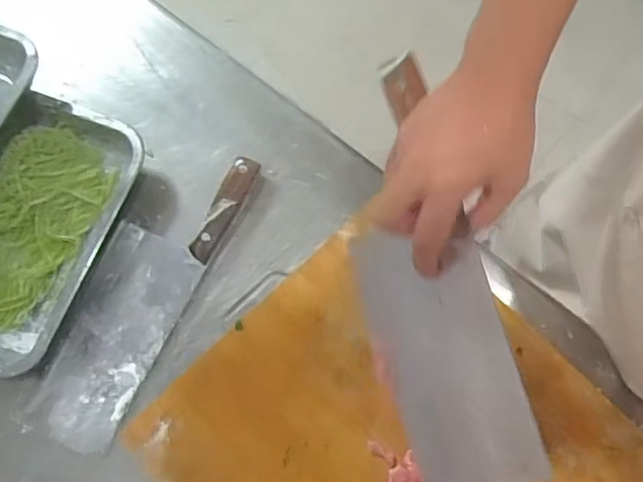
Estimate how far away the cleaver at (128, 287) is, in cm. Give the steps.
Opposite edges: (241, 157), (72, 451)
Real size ~ 36.2 cm
Apparent size = sqrt((241 - 72)**2 + (451 - 157)**2) = 339 px
Focal length ~ 570 px
Depth = focal length * real size / apparent size = 570 * 36.2 / 339 = 60.9 cm
